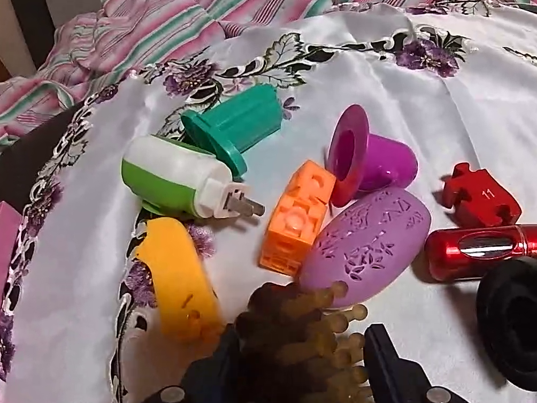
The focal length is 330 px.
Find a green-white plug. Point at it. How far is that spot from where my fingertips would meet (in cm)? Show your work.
Where the fingertips would meet: at (306, 337), depth ≈ 12.9 cm
Green-white plug: at (171, 182), depth ≈ 16.0 cm
Forward = object depth - fingertip depth = 16.0 - 12.9 = 3.1 cm
Right of the fingertips ≈ -7.0 cm
Down from the fingertips ≈ -7.0 cm
Straight-line distance = √(forward² + right² + down²) = √(3.1² + (-7.0)² + (-7.0)²) = 10.4 cm
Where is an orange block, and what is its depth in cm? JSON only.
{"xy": [297, 222], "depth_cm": 13.9}
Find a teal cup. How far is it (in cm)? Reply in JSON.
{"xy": [234, 126], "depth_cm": 19.5}
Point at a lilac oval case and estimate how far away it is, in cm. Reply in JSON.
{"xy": [367, 244], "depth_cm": 14.3}
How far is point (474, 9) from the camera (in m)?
0.312
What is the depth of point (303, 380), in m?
0.094
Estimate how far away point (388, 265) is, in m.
0.142
